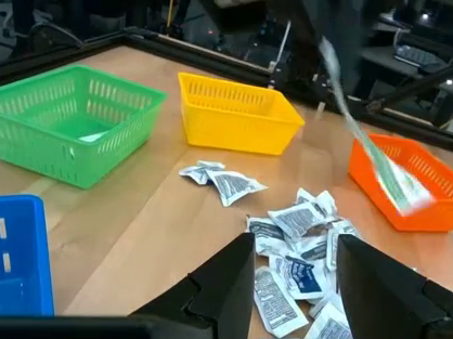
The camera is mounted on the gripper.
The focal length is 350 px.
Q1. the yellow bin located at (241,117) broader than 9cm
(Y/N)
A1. Y

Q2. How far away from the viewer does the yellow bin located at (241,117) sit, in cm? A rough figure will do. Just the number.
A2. 41

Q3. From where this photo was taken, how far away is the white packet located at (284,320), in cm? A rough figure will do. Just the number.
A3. 24

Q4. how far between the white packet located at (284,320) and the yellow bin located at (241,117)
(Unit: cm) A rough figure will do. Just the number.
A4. 25

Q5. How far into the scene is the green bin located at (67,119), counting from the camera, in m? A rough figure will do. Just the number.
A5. 0.39

